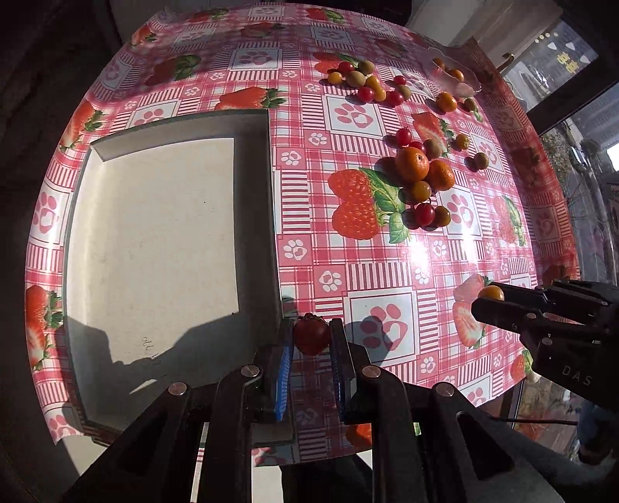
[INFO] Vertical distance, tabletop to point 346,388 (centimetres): 12.7
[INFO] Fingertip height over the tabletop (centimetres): 7.3
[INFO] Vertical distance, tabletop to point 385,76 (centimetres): 0.0
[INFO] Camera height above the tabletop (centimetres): 20.5
